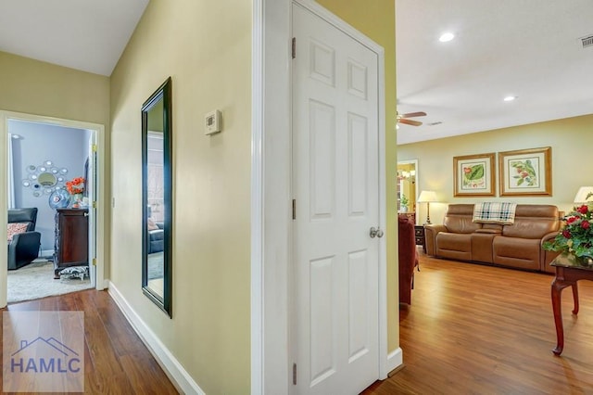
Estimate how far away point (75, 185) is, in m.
4.703
